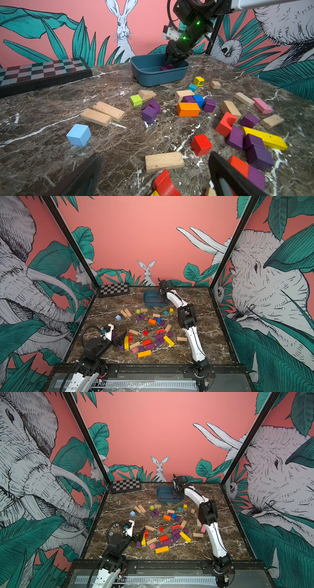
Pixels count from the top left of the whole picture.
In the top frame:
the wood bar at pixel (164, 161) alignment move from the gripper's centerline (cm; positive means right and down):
[2, 12]
